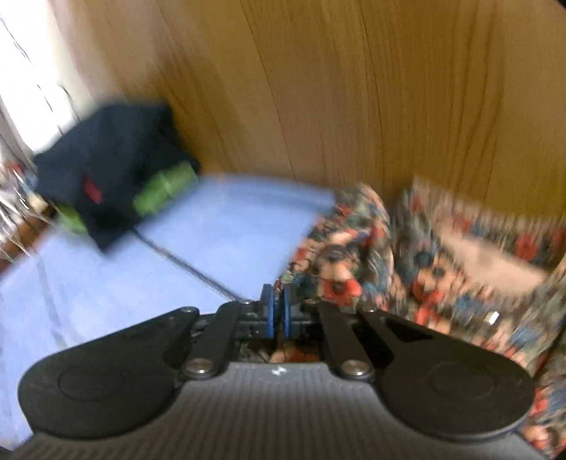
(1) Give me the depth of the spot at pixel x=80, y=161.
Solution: 0.229 m
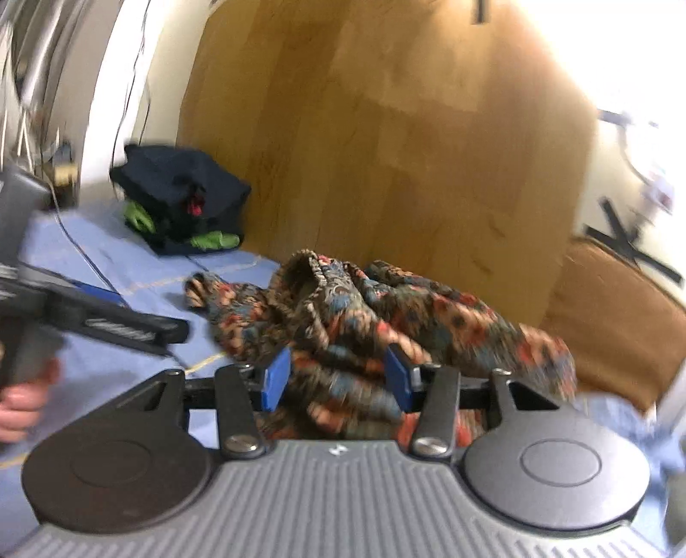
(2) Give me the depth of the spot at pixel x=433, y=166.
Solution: 0.437 m
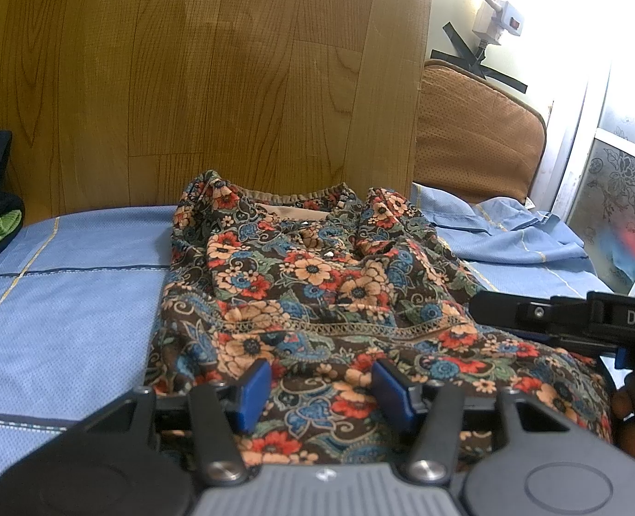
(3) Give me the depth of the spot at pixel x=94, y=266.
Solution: 0.263 m
